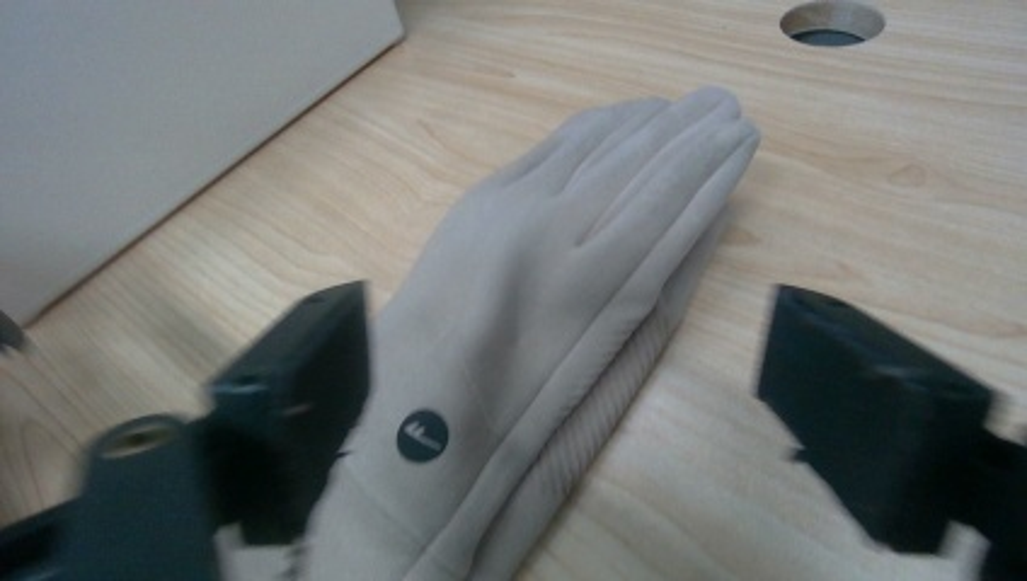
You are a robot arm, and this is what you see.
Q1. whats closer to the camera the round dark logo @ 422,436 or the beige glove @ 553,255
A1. round dark logo

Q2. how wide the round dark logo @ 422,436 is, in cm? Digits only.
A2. 1.4

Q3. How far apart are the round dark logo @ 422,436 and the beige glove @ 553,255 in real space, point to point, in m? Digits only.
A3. 0.069

